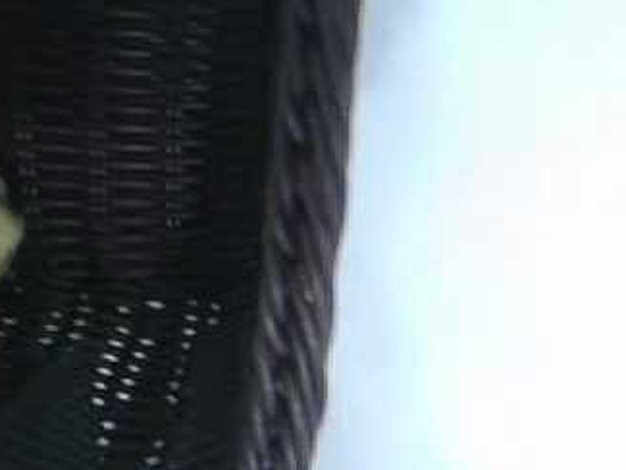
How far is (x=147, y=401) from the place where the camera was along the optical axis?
0.263 meters

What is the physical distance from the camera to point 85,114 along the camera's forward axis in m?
0.289

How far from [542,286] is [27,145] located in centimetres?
15.4

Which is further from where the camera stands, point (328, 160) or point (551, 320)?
point (551, 320)

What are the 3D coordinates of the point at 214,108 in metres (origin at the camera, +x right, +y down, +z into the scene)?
(-0.028, -0.036, 0.284)

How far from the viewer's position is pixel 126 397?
265 millimetres

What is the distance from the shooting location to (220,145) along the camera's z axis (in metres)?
0.286

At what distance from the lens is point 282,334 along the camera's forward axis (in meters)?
0.199

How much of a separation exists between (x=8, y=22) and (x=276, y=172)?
0.133 meters

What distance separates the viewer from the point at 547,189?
0.280 metres

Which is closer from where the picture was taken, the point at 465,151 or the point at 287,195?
the point at 287,195

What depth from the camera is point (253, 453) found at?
207 mm

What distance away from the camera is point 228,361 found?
26.4 centimetres

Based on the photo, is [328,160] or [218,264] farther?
[218,264]

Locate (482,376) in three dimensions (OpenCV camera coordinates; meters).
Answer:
(0.050, 0.042, 0.295)

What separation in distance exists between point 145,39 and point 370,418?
0.130m

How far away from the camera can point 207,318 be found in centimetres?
29.1

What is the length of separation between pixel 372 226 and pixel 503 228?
3.8cm

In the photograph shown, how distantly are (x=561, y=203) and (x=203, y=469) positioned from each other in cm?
12.4

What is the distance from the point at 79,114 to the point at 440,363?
12.7 cm

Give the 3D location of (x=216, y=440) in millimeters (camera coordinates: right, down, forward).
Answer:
(-21, 46, 231)
